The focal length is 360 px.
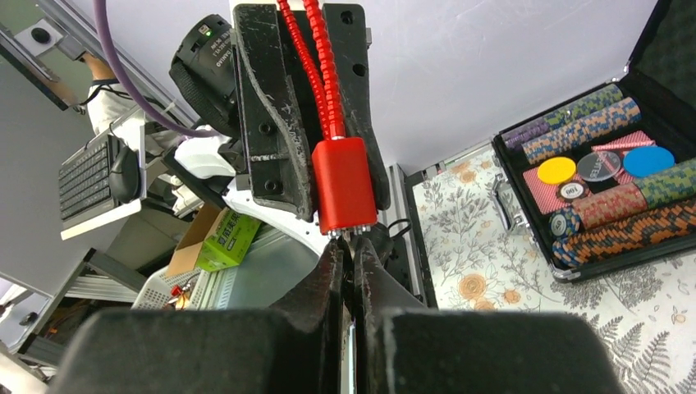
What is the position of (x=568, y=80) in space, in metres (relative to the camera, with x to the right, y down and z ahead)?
(0.410, -0.227, 0.664)

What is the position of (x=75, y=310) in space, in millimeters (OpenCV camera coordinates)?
(-1622, 646, 2067)

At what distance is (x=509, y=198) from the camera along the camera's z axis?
55.2cm

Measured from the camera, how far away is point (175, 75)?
0.256 m

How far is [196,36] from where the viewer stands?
24.5 cm

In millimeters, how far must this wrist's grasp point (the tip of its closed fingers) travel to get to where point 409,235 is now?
479

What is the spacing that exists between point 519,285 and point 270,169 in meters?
0.403

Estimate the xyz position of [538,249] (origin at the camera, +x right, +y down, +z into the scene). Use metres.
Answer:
(0.254, 0.065, 0.478)

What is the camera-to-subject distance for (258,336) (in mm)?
33

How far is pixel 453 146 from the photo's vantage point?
762mm

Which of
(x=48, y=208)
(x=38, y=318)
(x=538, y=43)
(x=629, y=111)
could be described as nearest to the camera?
(x=629, y=111)

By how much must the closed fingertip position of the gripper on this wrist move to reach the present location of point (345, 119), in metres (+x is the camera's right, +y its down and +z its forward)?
(-0.002, -0.053, 0.002)

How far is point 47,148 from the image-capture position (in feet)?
6.414

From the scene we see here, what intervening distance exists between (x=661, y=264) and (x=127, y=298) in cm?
246.2

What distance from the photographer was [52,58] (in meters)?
0.589

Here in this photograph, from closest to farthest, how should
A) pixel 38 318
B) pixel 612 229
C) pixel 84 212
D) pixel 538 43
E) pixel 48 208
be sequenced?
pixel 612 229
pixel 538 43
pixel 84 212
pixel 38 318
pixel 48 208

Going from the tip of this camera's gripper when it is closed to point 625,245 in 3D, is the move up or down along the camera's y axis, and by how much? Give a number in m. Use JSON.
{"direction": "down", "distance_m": 0.031}

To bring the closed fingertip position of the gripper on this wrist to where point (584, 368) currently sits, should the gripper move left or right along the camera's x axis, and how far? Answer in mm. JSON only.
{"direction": "right", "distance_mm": 21}

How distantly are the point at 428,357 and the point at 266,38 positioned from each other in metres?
0.176

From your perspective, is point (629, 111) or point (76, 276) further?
point (76, 276)

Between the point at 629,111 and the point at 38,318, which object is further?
the point at 38,318

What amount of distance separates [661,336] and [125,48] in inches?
34.01

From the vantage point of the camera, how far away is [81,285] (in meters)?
2.003

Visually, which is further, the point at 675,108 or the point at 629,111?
the point at 629,111

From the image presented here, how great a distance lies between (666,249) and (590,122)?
0.215 metres

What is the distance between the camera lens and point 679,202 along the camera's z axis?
0.387 meters

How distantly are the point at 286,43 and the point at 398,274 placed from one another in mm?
443
